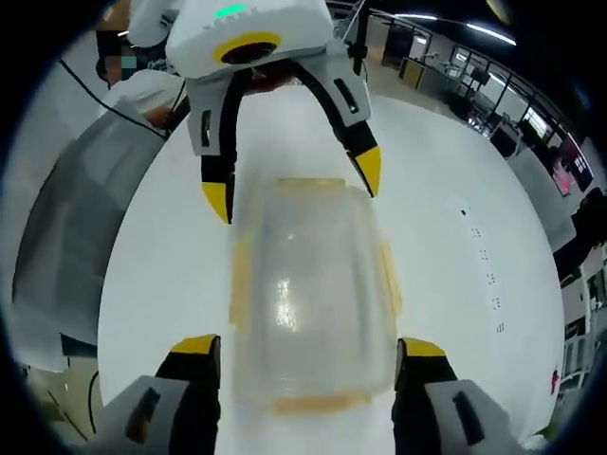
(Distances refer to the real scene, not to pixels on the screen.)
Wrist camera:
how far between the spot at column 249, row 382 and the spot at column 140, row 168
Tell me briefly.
Close to 16.8 inches.
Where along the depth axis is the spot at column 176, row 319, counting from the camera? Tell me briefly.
Depth: 6.9 inches.
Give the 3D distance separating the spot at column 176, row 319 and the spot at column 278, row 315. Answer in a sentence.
They're about 4.6 inches apart.
